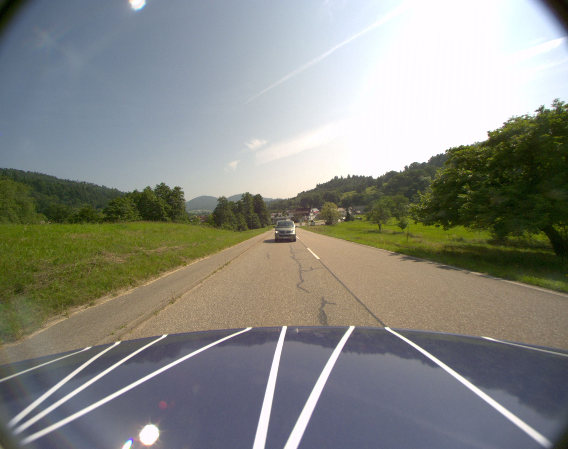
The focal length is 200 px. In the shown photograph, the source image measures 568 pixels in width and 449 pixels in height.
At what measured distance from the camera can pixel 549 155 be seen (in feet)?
22.1

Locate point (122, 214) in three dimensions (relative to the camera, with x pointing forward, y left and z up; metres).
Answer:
(51.55, 41.95, 3.16)

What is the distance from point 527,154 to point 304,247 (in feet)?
34.9

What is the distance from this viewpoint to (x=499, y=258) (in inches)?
308

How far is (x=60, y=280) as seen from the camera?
4.35 metres

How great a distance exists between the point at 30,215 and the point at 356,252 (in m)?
83.3

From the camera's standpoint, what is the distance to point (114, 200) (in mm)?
51176

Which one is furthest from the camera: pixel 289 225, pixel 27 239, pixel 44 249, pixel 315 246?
pixel 289 225

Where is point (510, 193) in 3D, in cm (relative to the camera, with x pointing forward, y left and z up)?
(656, -742, 109)

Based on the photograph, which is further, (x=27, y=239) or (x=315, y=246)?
(x=315, y=246)

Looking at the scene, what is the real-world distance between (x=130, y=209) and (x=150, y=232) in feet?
181

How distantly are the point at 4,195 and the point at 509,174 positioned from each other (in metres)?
85.3

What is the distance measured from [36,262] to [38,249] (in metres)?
0.91

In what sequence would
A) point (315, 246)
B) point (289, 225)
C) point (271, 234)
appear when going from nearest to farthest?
point (315, 246), point (289, 225), point (271, 234)

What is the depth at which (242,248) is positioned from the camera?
14.0m

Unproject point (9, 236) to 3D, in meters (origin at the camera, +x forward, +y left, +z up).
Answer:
(5.62, 7.78, -0.28)

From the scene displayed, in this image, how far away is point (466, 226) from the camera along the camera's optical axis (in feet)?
28.2

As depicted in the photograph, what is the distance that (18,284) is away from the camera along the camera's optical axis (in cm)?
371

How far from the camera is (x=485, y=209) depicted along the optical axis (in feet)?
24.1

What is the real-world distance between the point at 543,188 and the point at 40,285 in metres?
14.2

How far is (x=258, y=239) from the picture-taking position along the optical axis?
21.8 metres

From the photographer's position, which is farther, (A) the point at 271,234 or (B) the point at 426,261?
(A) the point at 271,234

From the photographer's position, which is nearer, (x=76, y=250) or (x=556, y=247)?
(x=76, y=250)
